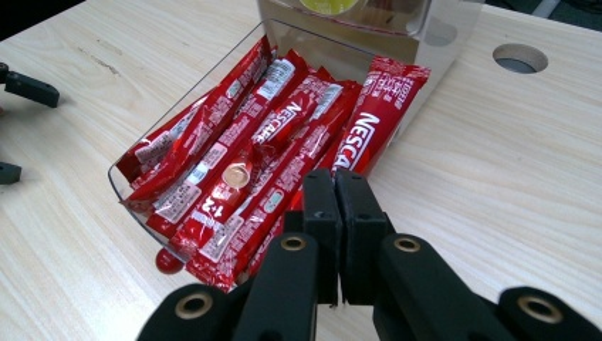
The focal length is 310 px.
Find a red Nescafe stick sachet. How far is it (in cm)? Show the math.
Position in the image: (213, 117)
Endpoints: (192, 118), (216, 139)
Apparent size = √((216 − 192)² + (139 − 118)²) = 32 px
True size ≈ 1.9 cm
Distance from the camera = focal length × true size / apparent size = 310 × 1.9 / 32 = 18.4 cm
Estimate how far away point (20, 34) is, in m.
0.423
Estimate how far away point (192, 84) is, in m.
0.328
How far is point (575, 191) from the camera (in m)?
0.222
